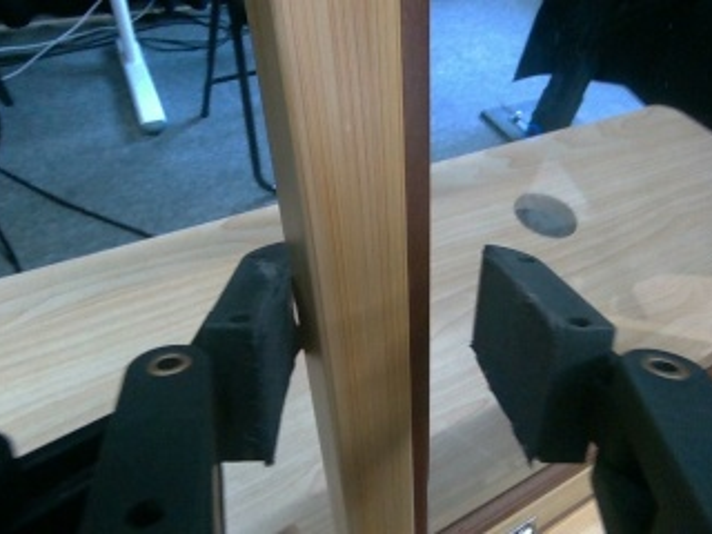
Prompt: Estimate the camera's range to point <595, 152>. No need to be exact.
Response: 44 centimetres.

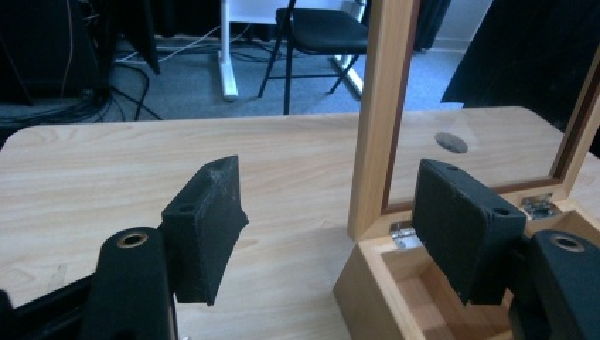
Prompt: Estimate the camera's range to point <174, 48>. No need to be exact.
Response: 172 centimetres.

